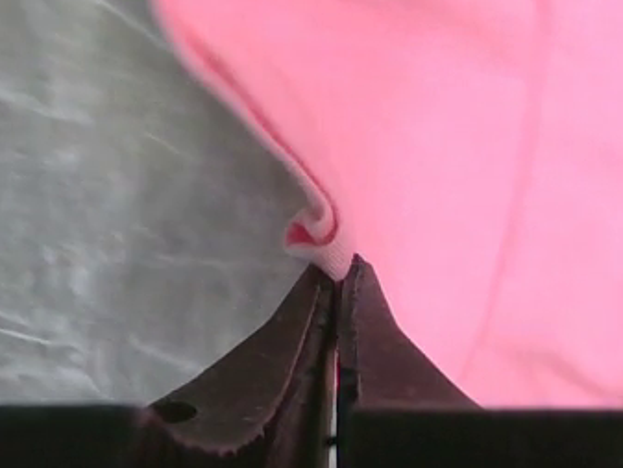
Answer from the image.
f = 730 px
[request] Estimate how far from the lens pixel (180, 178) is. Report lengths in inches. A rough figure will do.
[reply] 9
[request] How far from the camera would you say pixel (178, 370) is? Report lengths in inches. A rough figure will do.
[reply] 10
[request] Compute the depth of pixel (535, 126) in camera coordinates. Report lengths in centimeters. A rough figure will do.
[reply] 22
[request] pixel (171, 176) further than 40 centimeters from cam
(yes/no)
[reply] No
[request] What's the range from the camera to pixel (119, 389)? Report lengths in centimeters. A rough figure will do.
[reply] 25
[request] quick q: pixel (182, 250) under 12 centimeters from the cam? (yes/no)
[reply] No
